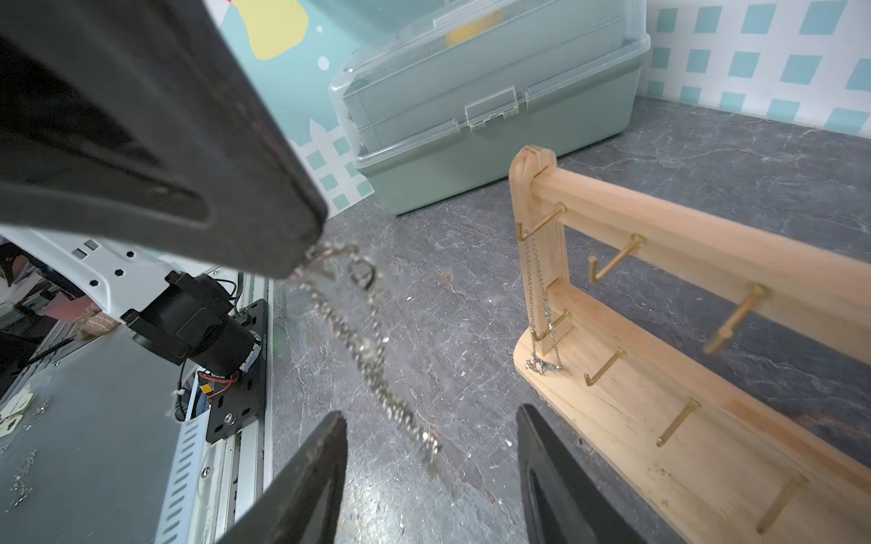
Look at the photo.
Estimate the sideways and vertical offset of the gold peg at 760,291 from the gripper's line of sight.
a. 11.2 cm to the right, 3.4 cm up b. 11.2 cm to the left, 3.4 cm up c. 11.2 cm to the right, 3.4 cm down d. 11.2 cm to the left, 3.4 cm down
a. 11.2 cm to the right, 3.4 cm up
side-to-side offset of the jewelry display stand at 733,473 from fingertips
a. 19.1 cm to the left b. 19.1 cm to the right
b. 19.1 cm to the right
From the gripper's perspective, how far above or below its aim is the jewelry display stand at 733,473?
a. 10.8 cm down b. 10.8 cm up
a. 10.8 cm down
Determine if the end effector, advanced 4 cm along its pointing direction, would still be short of the jewelry display stand at 733,473.
a. No b. Yes
b. Yes
Quick check: fingertips to the gold peg at 760,291, along the approach axis, how far?
a. 4.3 cm b. 2.7 cm
b. 2.7 cm
